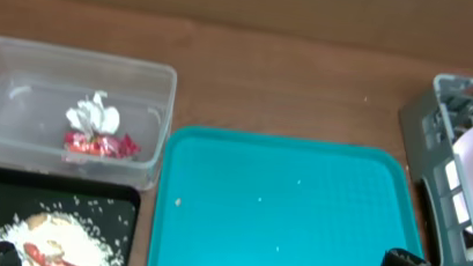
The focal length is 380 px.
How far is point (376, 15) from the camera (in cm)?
75.0
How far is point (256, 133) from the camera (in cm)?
66.1
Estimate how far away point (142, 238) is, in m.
0.56
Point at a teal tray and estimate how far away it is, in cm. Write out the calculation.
Location: (283, 214)
Endpoints: (154, 219), (421, 252)
Apparent size = sqrt((421 - 154)^2 + (252 - 219)^2) = 269 px
Real size: about 41.4 cm
Depth = focal length * real size / apparent size = 380 * 41.4 / 269 = 58.5 cm
